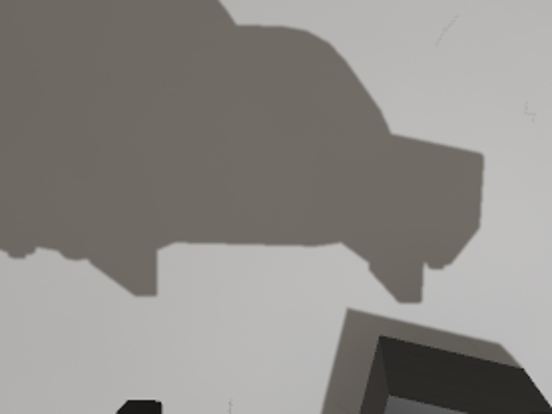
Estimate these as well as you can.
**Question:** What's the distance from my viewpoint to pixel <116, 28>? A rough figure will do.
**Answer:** 21cm

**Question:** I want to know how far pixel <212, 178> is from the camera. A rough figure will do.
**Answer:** 21cm

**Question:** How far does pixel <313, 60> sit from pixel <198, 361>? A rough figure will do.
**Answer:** 10cm

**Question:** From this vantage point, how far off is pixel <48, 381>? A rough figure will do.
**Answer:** 22cm

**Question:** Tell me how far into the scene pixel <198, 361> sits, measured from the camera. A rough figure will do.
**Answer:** 22cm

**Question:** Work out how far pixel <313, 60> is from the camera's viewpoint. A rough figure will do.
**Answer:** 20cm

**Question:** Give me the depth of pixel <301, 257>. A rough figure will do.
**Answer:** 21cm

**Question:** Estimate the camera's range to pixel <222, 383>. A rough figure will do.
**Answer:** 22cm

